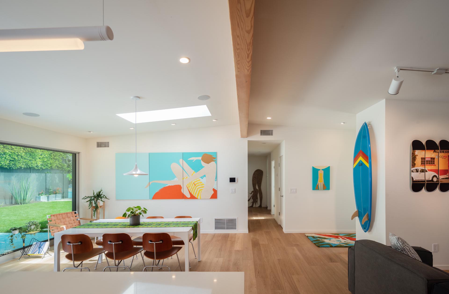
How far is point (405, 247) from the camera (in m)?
2.60
